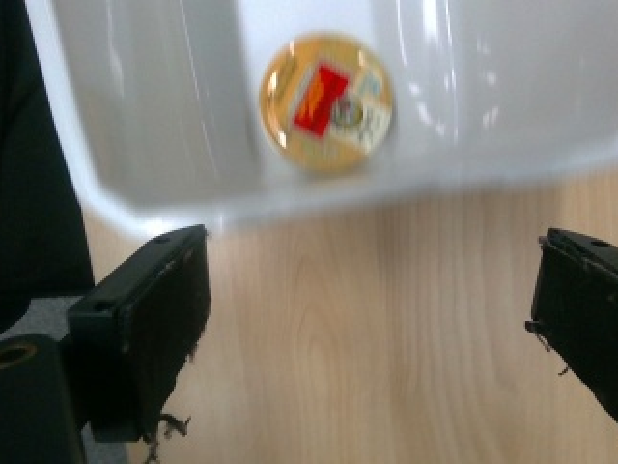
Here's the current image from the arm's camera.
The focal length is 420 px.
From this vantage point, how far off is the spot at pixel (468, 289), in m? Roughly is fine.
I'd estimate 0.26 m.

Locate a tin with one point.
(327, 103)

